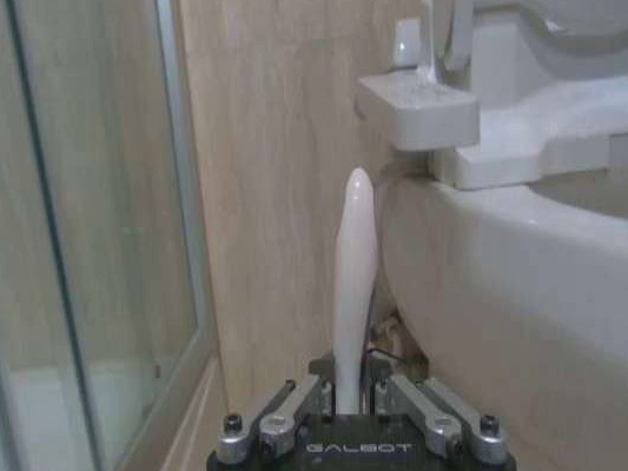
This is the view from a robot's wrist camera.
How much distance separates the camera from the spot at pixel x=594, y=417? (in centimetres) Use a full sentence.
The picture puts the spot at pixel x=594, y=417 at a depth of 25.9 centimetres.

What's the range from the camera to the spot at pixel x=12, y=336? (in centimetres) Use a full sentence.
The spot at pixel x=12, y=336 appears at a camera distance of 42.4 centimetres.

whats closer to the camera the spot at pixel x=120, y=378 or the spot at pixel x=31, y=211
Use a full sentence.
Of the spot at pixel x=120, y=378 and the spot at pixel x=31, y=211, the one in front from the camera's view is the spot at pixel x=31, y=211.

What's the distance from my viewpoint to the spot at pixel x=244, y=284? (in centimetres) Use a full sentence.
Relative to the camera, the spot at pixel x=244, y=284 sits at a depth of 71.3 centimetres.

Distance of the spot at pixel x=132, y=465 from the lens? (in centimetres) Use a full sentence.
The spot at pixel x=132, y=465 appears at a camera distance of 56.3 centimetres.

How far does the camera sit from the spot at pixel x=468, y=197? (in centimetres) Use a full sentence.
The distance between the lens and the spot at pixel x=468, y=197 is 37.9 centimetres.

